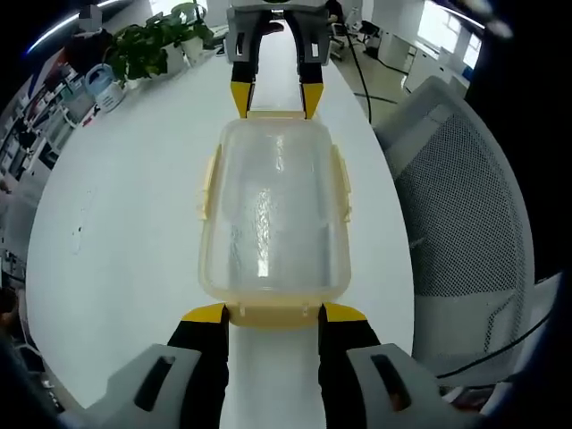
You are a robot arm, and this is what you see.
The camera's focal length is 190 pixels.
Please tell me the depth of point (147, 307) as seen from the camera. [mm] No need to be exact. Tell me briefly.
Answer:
The distance between the lens and point (147, 307) is 183 mm.
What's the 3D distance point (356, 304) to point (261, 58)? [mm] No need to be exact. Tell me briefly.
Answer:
The straight-line distance between point (356, 304) and point (261, 58) is 672 mm.
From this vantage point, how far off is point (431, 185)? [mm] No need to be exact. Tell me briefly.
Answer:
Point (431, 185) has a depth from the camera of 218 mm.
